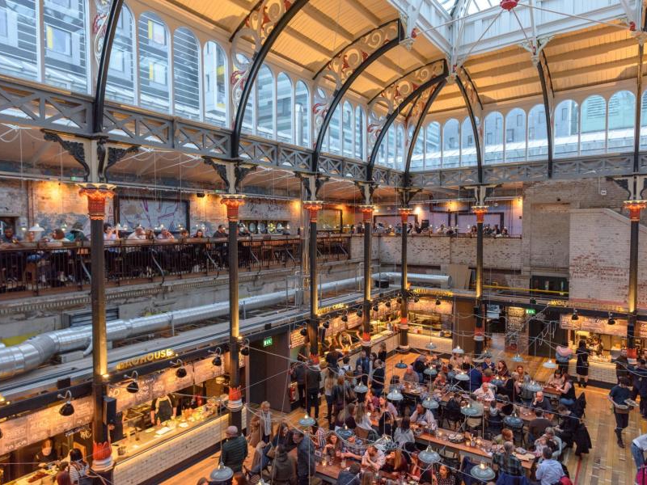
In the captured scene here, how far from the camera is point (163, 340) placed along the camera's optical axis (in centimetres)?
997

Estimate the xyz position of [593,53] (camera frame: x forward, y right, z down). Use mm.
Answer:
(13547, 9032, -6319)

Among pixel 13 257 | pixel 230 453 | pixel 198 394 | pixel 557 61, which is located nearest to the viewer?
pixel 230 453

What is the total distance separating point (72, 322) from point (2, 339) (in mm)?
1272

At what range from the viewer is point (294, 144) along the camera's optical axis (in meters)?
13.2

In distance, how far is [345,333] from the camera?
53.2ft

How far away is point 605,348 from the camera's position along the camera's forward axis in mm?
15203

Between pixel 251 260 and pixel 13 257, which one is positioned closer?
pixel 13 257

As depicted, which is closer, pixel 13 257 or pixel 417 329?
pixel 13 257

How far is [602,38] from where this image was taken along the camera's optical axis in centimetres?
1281

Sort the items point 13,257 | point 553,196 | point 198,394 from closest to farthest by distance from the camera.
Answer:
point 13,257, point 198,394, point 553,196

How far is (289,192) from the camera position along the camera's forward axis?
62.9ft

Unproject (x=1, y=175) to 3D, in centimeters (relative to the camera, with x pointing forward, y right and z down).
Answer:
(794, -591, -124)

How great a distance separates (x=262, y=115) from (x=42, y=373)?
8.41 m

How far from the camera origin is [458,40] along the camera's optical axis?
13.7 m

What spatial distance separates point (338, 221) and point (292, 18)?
1389cm

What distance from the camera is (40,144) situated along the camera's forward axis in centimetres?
998

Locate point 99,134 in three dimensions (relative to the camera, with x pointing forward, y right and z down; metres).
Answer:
(7.88, -4.11, -1.99)

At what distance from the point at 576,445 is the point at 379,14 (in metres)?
12.2

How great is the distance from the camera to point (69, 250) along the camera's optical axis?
9.97 metres

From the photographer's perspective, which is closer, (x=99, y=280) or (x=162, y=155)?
(x=99, y=280)

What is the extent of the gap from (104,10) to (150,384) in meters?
7.37

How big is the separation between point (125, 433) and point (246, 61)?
957cm
